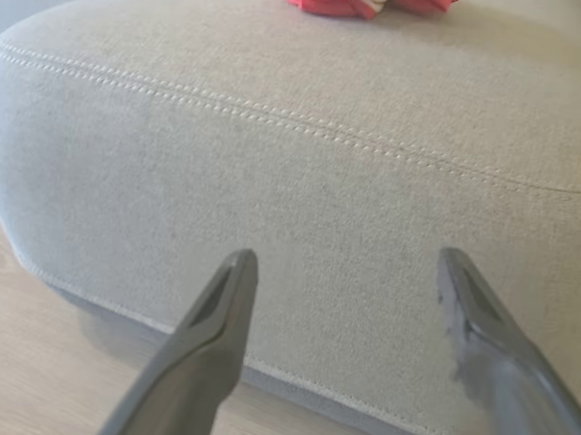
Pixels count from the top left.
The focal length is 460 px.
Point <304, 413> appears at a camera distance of 19.5 inches.
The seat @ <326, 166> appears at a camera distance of 11.3 inches.
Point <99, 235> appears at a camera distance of 16.0 inches.
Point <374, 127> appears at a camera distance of 11.1 inches.
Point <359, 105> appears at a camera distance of 11.5 inches.
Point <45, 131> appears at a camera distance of 14.9 inches.
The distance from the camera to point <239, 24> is 14.5 inches.
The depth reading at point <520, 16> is 18.0 inches.
